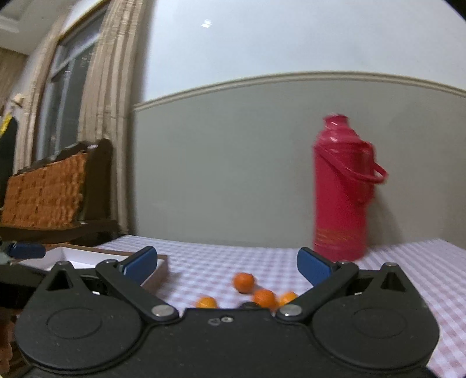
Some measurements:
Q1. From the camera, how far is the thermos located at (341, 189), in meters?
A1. around 0.448 meters

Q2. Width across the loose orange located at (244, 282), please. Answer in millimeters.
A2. around 40 millimeters

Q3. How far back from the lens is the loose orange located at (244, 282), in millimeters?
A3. around 346 millimeters

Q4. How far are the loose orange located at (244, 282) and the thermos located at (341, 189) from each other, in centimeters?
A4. around 30.0 centimeters

